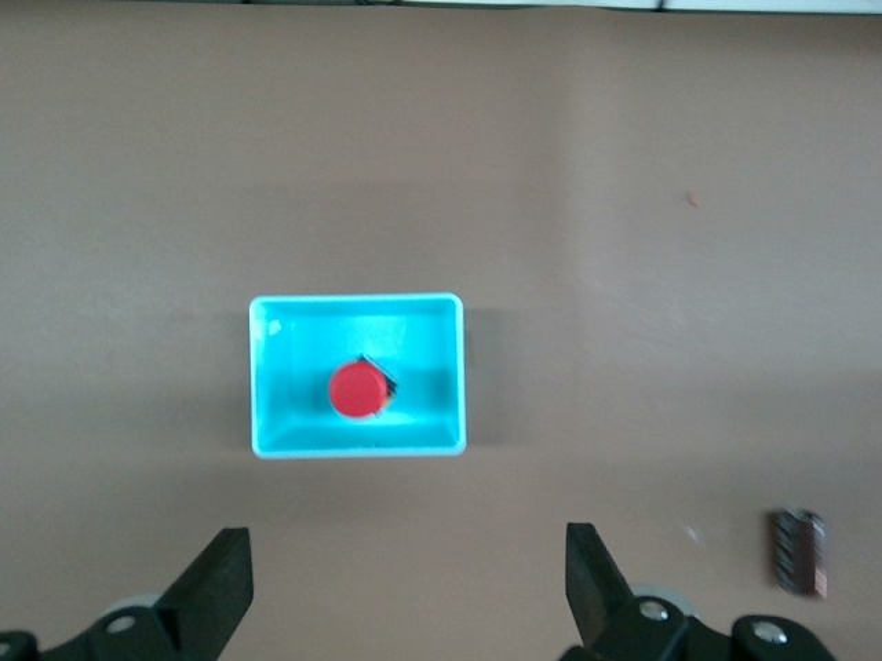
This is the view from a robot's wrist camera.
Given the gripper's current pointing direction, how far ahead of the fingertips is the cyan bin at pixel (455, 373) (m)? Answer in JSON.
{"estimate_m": 0.210}
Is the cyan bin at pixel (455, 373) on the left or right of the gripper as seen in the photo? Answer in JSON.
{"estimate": "right"}
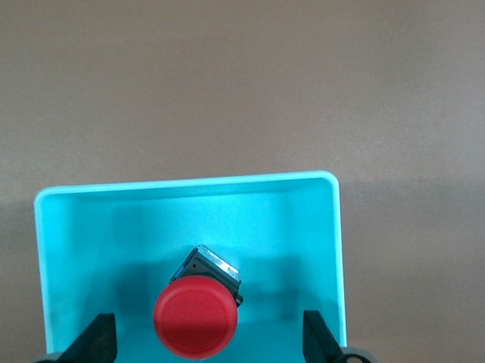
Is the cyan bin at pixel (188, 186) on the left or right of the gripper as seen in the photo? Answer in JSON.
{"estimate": "left"}
